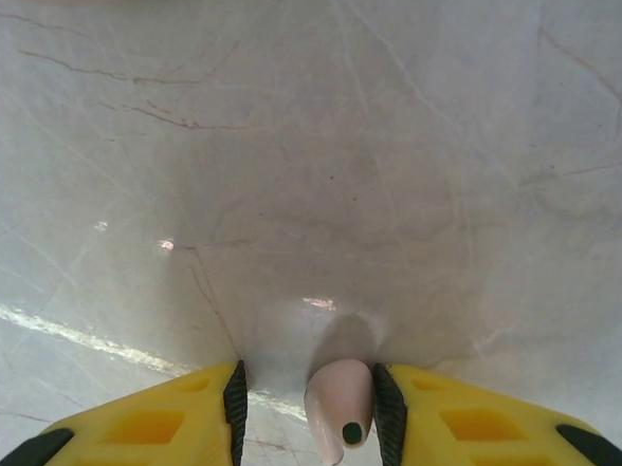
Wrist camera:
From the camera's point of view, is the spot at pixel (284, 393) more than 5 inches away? No.
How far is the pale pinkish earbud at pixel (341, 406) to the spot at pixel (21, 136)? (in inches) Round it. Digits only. 3
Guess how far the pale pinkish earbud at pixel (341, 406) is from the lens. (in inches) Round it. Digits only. 3
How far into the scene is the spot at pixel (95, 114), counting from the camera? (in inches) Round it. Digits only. 3
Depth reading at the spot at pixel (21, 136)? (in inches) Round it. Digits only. 3
